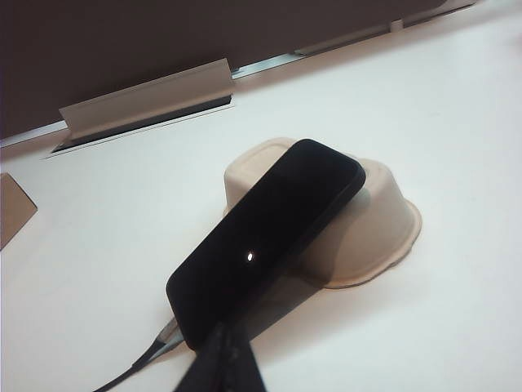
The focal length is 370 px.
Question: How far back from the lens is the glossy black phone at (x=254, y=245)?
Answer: about 10.0 in

